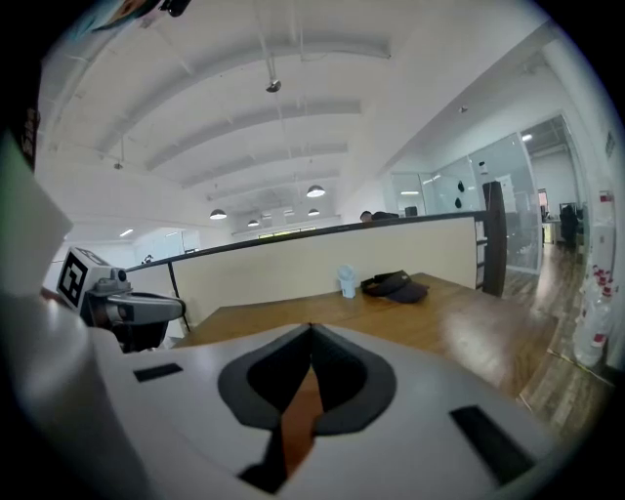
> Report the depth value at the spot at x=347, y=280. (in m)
Roughly 0.53 m.
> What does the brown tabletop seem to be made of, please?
The tabletop seems to be made of wood.
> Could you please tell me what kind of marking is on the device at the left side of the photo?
It has a square black-and-white marker, similar to a printed fiducial tag.
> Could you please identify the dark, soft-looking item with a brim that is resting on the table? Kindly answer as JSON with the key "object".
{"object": "cap"}
